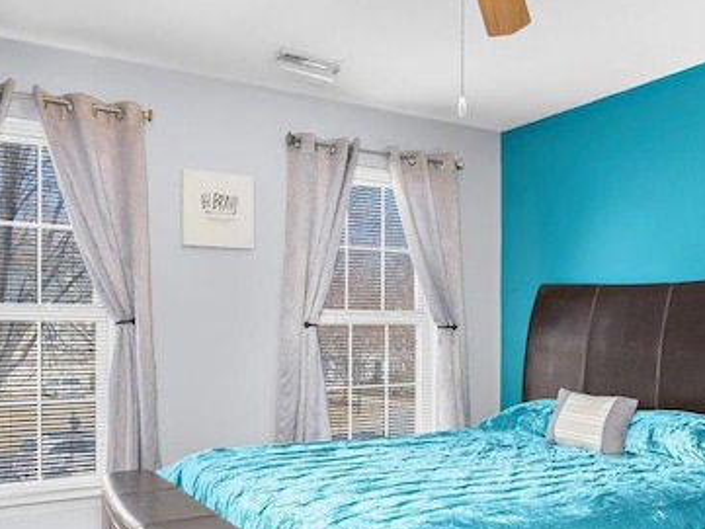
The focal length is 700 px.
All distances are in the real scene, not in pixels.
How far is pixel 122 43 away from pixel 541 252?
107 inches

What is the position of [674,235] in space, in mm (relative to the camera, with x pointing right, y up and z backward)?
(1676, 141, -3714)

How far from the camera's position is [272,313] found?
12.7ft

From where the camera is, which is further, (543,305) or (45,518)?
(543,305)

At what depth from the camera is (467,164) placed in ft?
15.5

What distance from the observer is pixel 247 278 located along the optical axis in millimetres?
3813

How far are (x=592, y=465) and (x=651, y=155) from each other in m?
1.93

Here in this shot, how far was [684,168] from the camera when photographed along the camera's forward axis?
369cm

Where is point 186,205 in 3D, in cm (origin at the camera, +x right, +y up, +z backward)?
(-86, 29, -364)

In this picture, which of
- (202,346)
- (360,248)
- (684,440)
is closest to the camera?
(684,440)

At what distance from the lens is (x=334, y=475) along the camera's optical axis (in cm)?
241

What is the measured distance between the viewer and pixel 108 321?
344cm

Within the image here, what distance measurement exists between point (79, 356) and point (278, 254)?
46.6 inches

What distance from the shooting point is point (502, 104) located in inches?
168

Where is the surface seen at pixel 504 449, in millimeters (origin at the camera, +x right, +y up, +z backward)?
(678, -830, -3061)

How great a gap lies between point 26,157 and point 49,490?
5.18ft

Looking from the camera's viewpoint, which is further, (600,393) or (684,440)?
(600,393)

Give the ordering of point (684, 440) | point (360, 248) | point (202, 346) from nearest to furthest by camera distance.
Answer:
point (684, 440)
point (202, 346)
point (360, 248)

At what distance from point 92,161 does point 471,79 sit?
1.98 metres

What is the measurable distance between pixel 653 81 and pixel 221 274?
2.51m

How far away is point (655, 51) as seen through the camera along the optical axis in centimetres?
348

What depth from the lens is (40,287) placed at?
329 centimetres
